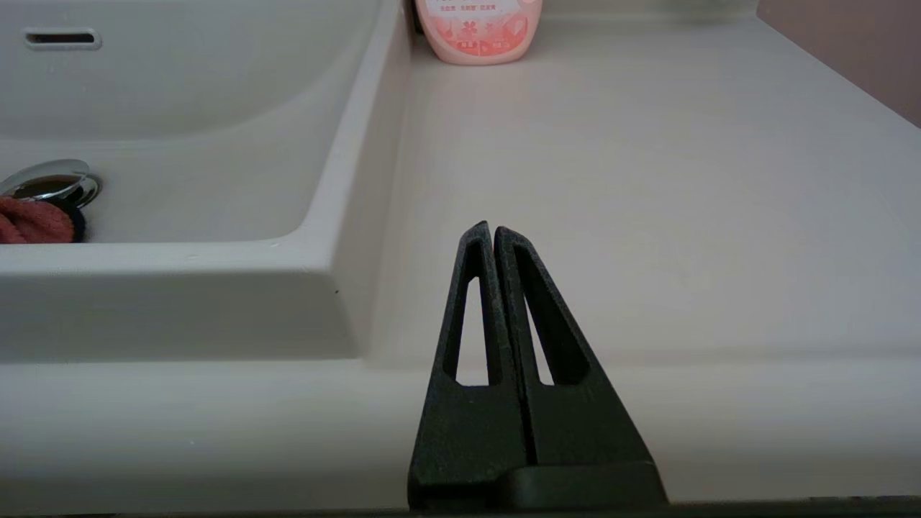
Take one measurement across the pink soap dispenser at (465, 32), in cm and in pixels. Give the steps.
True size ≈ 9.3 cm
Endpoints: (424, 32), (534, 32)
Apparent size = 534 - 424 = 110 px
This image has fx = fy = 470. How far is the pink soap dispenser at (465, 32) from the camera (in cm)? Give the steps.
Distance = focal length × true size / apparent size = 470 × 9.3 / 110 = 39.7 cm
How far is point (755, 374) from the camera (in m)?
0.192
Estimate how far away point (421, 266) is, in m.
0.244
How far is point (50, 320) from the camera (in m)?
0.180
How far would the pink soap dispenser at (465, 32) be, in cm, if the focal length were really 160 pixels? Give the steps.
Distance = focal length × true size / apparent size = 160 × 9.3 / 110 = 13.5 cm
